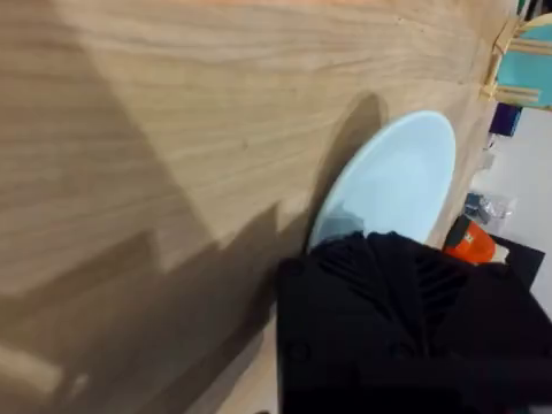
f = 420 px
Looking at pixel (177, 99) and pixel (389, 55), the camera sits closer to pixel (177, 99).
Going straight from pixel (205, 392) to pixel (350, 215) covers 3.9 inches.
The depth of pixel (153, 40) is 3.1 inches.
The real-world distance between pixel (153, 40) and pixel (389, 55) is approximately 6.0 inches.
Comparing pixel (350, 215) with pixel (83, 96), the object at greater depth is pixel (350, 215).
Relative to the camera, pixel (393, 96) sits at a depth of 9.1 inches.
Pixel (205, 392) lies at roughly 5.6 inches from the camera.
